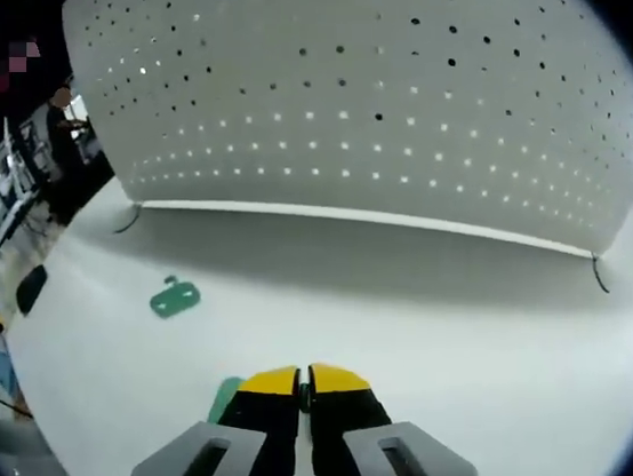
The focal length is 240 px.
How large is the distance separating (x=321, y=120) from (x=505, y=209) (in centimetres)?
18.7

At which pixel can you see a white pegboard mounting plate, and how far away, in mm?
[367,119], 162 mm

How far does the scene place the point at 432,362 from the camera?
0.439 feet

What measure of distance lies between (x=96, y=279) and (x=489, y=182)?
432 mm

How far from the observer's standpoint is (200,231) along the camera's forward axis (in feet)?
0.788

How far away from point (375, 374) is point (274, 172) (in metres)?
0.184

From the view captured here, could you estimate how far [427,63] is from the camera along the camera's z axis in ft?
0.387

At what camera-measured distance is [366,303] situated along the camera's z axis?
171 mm

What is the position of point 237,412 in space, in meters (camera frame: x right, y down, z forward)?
(-0.025, 0.056, 0.060)

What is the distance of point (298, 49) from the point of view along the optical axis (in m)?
0.130

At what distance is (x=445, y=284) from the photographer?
17.5 centimetres

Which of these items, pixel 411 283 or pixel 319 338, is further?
pixel 411 283

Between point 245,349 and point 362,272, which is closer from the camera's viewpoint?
point 245,349

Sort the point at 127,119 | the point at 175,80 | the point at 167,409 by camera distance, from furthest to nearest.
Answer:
the point at 127,119 → the point at 175,80 → the point at 167,409

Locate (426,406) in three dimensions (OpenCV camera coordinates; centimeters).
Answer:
(7.1, 10.4, 11.3)

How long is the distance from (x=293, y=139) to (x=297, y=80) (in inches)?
1.99

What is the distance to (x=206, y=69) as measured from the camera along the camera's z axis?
0.479 feet

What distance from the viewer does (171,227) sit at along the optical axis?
0.825 feet
